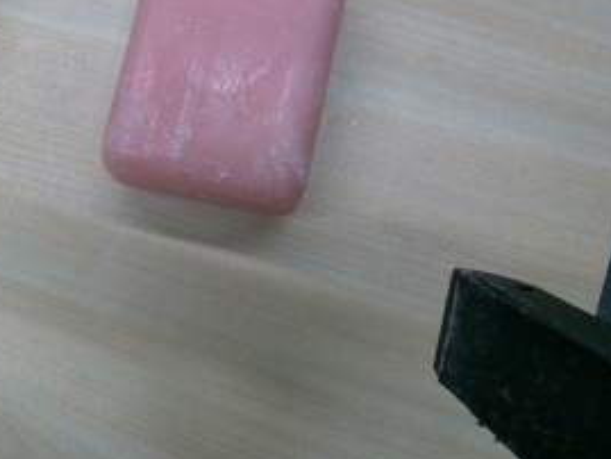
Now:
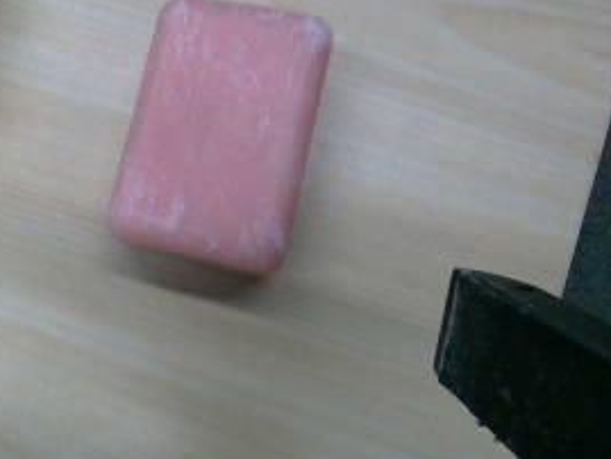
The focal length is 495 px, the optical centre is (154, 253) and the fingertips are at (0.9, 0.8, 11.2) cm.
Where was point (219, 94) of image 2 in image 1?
[227, 4]
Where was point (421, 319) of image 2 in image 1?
[456, 264]
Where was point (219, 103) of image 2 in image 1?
[227, 14]
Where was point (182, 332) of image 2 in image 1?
[188, 285]
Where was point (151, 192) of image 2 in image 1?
[151, 114]
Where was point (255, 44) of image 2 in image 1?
out of view
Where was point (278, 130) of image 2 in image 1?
[296, 41]
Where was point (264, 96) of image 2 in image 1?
[280, 4]
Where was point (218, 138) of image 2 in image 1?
[227, 52]
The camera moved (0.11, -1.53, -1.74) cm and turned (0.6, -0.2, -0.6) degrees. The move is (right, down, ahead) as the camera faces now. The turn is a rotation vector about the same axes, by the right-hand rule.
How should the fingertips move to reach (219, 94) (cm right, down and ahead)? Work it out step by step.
In image 1: (227, 4)
Lens distortion: small
Without the rotation = (227, 4) rotated by (-0.6, 0.2, 0.6) degrees = (231, 11)
Disparity in y = 11 - 94 = -83 px
Pixels from centre = 11 - 253 = -242 px
Depth = (focal length * move down - pixels from centre * move ahead) / disparity = (495 * (-1.53) - (-242) * (-1.74)) / (-83) = (-757.35 - 421.08) / (-83) = -1178.43 / (-83) = 14.2 cm
Right of the camera = (x - centre x) * depth / focal length = (219 - 154) * 14.2 / 495 = 1.9 cm
Down from the camera = (y - centre y) * depth / focal length = (94 - 253) * 14.2 / 495 = -4.6 cm
Offset = (right, down, depth) - fingertips = (1.9, -4.6, 14.2) - (0.9, 0.8, 11.2) = (1.0, -5.4, 3.0) cm
Between the fingers? no
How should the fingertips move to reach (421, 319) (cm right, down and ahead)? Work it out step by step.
In image 1: (456, 264)
Lens distortion: small
Without the rotation = (456, 264) rotated by (-0.6, 0.2, 0.6) degrees = (458, 272)
Disparity in y = 272 - 319 = -47 px
Pixels from centre = 272 - 253 = 19 px
Depth = (focal length * move down - pixels from centre * move ahead) / disparity = (495 * (-1.53) - 19 * (-1.74)) / (-47) = (-757.35 - (-33.06)) / (-47) = -724.29 / (-47) = 15.4 cm
Right of the camera = (x - centre x) * depth / focal length = (421 - 154) * 15.4 / 495 = 8.3 cm
Down from the camera = (y - centre y) * depth / focal length = (319 - 253) * 15.4 / 495 = 2.1 cm
Offset = (right, down, depth) - fingertips = (8.3, 2.1, 15.4) - (0.9, 0.8, 11.2) = (7.4, 1.3, 4.2) cm
Between the fingers? no
